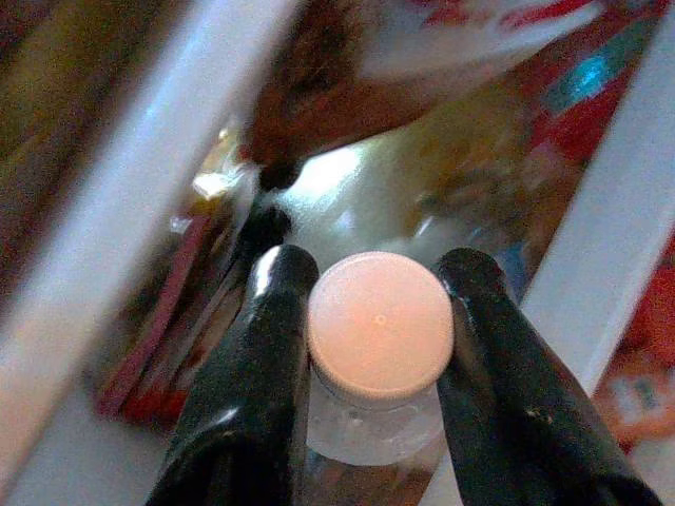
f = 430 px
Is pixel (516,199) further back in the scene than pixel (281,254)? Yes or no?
Yes
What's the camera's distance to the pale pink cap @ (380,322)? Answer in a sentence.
The pale pink cap @ (380,322) has a depth from the camera of 7.9 cm.
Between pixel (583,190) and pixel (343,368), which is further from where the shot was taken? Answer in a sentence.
Of the two, pixel (343,368) and pixel (583,190), the farther is pixel (583,190).
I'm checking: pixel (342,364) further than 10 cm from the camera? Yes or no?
No
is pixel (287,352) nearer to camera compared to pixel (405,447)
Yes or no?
Yes
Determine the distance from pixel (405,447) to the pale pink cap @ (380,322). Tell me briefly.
Straight-line distance, pixel (405,447) to the pale pink cap @ (380,322): 4.1 cm.
